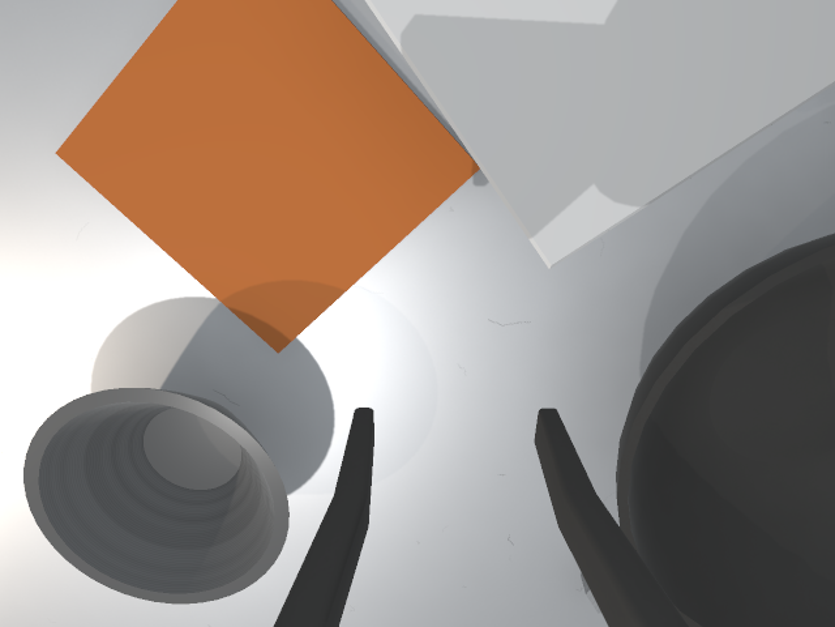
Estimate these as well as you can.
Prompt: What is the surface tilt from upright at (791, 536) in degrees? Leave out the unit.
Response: 44

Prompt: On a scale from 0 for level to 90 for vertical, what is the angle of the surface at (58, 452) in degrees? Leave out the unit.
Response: 59

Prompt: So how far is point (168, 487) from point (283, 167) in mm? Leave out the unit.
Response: 129

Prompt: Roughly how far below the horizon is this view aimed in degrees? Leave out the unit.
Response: 68

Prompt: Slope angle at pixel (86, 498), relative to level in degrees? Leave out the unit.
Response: 57

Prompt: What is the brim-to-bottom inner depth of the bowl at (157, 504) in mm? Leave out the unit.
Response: 30

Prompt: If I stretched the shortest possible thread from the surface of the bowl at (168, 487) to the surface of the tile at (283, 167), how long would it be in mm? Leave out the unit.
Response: 25

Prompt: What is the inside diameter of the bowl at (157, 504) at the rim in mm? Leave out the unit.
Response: 75

